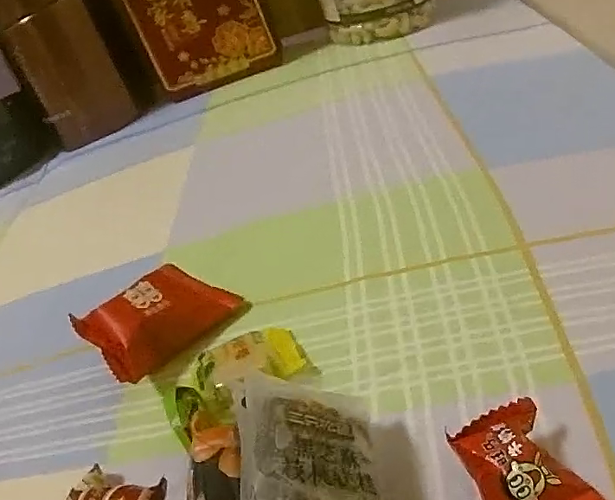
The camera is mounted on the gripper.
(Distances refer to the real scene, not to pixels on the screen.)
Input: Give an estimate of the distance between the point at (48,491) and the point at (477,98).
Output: 32.8 cm.
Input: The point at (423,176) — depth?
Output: 33.2 cm.
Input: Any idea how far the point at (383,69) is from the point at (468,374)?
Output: 32.7 cm.
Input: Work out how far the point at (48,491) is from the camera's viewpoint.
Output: 22.9 cm.
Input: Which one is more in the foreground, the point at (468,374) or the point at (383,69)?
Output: The point at (468,374).
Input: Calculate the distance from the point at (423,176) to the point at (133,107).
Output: 35.1 cm.
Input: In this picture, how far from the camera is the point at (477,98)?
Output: 39.3 cm.
